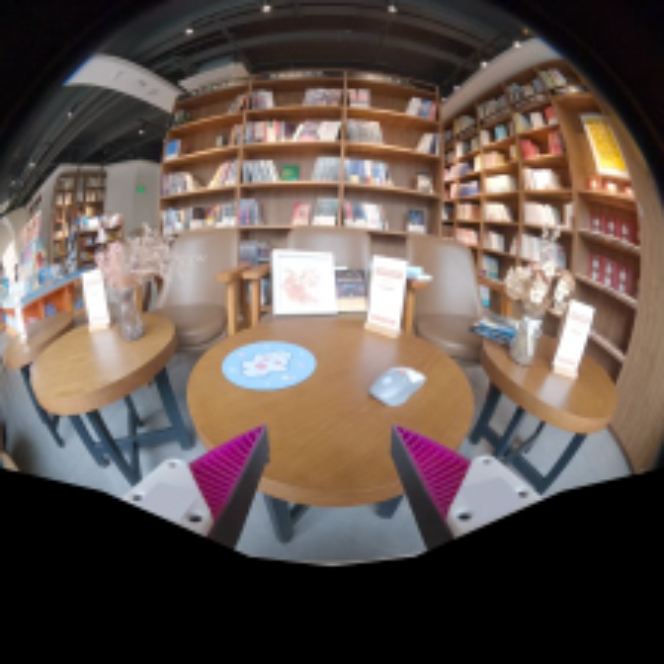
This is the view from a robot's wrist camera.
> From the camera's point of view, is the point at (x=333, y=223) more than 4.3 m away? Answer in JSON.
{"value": false}
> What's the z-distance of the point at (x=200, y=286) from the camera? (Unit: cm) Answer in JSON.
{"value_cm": 125.5}
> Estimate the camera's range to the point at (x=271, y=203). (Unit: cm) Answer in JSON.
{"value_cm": 215.3}
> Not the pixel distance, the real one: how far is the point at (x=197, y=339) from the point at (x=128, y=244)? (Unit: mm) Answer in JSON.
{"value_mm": 511}
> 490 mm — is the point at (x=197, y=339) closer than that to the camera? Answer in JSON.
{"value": false}
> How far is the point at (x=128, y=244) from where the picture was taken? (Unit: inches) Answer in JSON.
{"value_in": 18.6}
